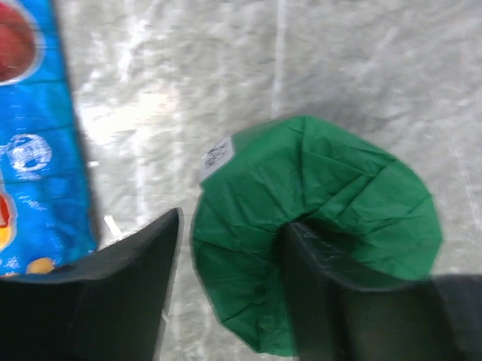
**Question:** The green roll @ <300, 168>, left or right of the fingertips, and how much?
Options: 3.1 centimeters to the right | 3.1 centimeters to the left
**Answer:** 3.1 centimeters to the right

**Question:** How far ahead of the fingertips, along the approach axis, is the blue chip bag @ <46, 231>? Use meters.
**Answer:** 0.019 meters

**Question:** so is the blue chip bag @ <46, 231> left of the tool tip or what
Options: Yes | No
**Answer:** Yes

